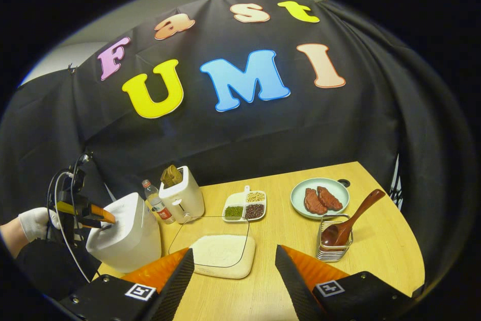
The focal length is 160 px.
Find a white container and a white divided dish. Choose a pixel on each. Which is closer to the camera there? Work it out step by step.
White container: pixel (126, 245), depth ≈ 35.1 cm
White divided dish: pixel (237, 200), depth ≈ 62.1 cm
Compare the depths: 35.1 < 62.1
Closer to the camera: white container
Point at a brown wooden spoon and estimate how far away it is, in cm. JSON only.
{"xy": [336, 232], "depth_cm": 28.9}
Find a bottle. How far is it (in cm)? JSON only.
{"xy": [153, 198], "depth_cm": 55.7}
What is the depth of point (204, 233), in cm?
52.0
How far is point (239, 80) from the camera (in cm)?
58.1
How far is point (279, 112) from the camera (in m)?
0.642
